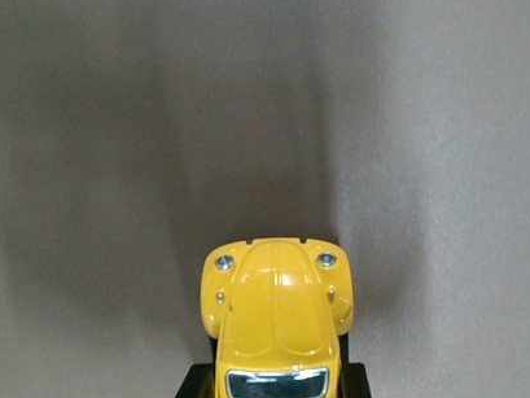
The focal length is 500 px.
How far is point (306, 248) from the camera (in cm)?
14.6
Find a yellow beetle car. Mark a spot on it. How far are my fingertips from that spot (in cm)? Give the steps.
Where the fingertips would meet: at (278, 386), depth ≈ 16.4 cm
Yellow beetle car: at (277, 300), depth ≈ 13.2 cm
Ahead = object depth − fingertip depth = 13.2 − 16.4 = -3.2 cm
Right of the fingertips ≈ 0.2 cm
Down from the fingertips ≈ -3.4 cm
Distance = √(ahead² + right² + down²) = √((-3.2)² + 0.2² + (-3.4)²) = 4.7 cm
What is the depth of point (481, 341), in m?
0.172
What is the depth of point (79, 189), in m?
0.162
